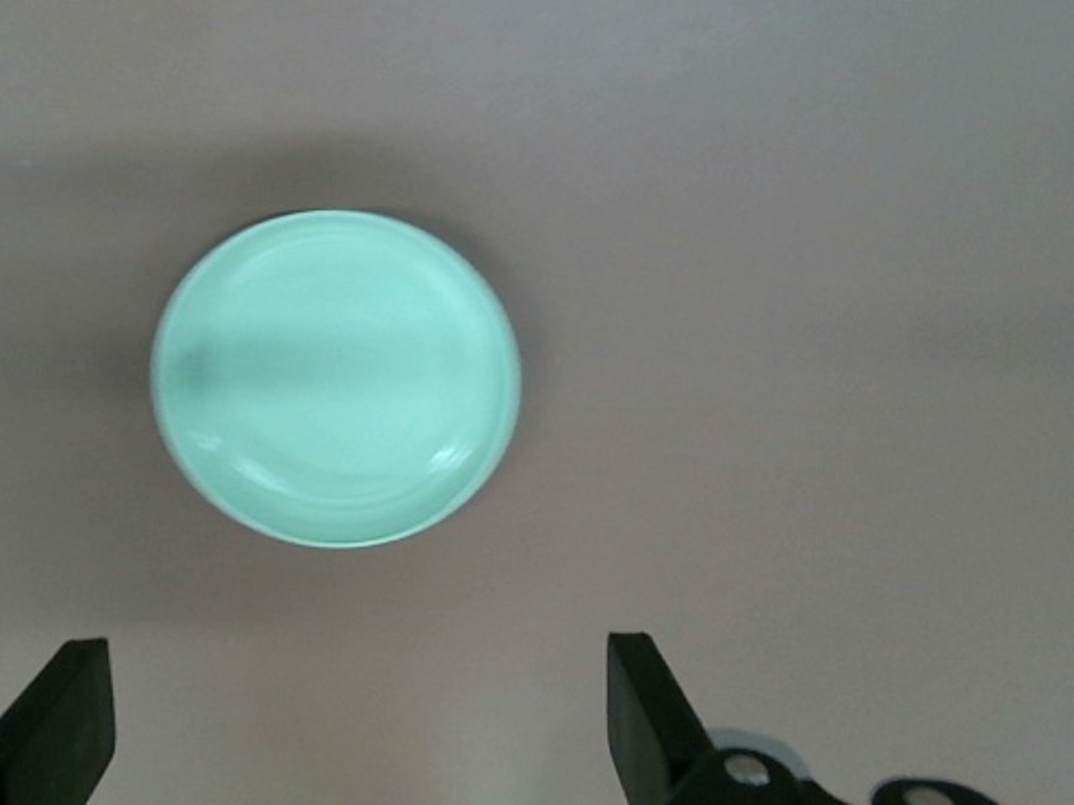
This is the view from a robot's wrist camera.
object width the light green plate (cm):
20.1
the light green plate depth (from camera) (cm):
48.5
